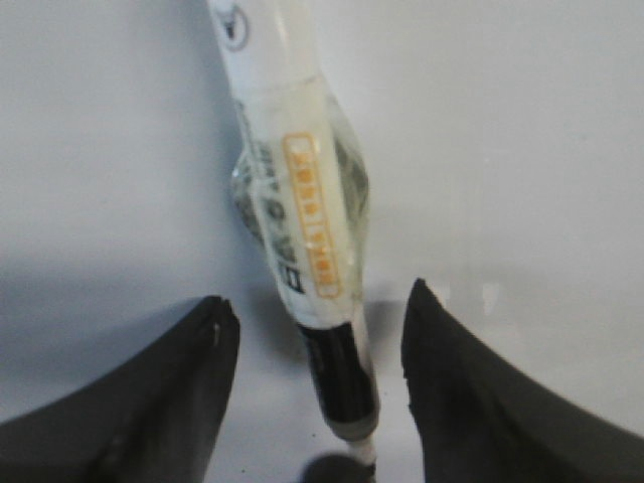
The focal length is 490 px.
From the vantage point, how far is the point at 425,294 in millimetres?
113

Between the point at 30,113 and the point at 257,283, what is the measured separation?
6.3 centimetres

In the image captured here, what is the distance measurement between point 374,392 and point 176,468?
47 mm

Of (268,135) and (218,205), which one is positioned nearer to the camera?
(268,135)

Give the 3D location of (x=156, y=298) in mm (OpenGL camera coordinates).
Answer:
(-43, -21, -128)

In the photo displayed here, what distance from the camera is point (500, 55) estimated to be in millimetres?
105

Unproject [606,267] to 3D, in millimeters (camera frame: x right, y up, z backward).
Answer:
(76, -13, -133)

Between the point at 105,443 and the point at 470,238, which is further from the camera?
the point at 470,238

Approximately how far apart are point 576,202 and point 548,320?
0.038m

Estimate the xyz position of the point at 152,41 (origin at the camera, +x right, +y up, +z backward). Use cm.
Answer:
(-3.4, 3.5, -9.9)

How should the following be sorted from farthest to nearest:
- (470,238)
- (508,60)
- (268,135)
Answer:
(470,238), (508,60), (268,135)

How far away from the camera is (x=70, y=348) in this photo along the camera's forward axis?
0.437ft

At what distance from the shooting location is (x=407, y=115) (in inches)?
4.31

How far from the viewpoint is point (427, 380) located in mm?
101

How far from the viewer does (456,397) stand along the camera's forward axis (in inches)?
3.37

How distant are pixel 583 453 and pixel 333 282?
46mm

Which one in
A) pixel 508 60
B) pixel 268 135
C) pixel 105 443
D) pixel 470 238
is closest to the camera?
pixel 105 443

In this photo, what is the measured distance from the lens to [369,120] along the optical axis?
4.31 inches

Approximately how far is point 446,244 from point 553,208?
2.8cm

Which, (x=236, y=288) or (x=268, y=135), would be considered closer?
(x=268, y=135)

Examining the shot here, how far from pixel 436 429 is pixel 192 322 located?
5.3 centimetres

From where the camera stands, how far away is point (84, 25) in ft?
0.317

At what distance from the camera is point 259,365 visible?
0.142 metres
